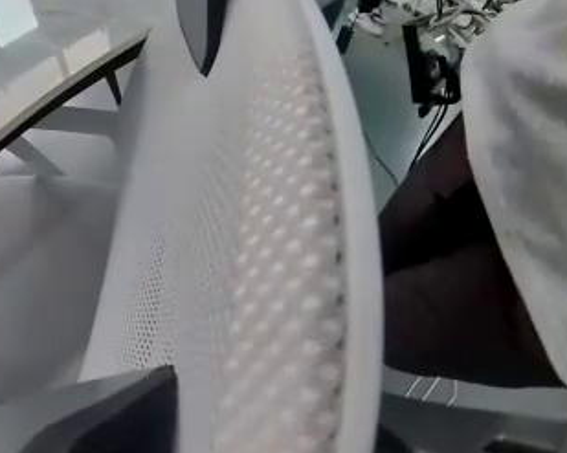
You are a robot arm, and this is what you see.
**Question:** How far does the point at (x=52, y=101) lie from the point of view of this shot?
**Answer:** 7.0 inches

**Question:** How far does the point at (x=107, y=17) lie from the point of view of this shot?
**Answer:** 9.0 inches

**Question:** How far does the point at (x=382, y=191) lie from the point of view of this shot?
**Answer:** 50.5 inches

**Question:** How far does the point at (x=6, y=30) lie from the point of view of this shot?
**Answer:** 7.1 inches

**Question:** How far does the point at (x=79, y=57) lie from the point of view of this shot?
**Answer:** 7.6 inches

**Question:** How far does the point at (x=6, y=318) lie from the point of view of this shot?
**Answer:** 12.4 inches

**Question:** Is the point at (x=208, y=32) less than 6 inches away from where the picture was taken?
**Answer:** Yep

**Question:** dist the point at (x=382, y=191) to the point at (x=79, y=57)?
**Answer:** 49.6 inches

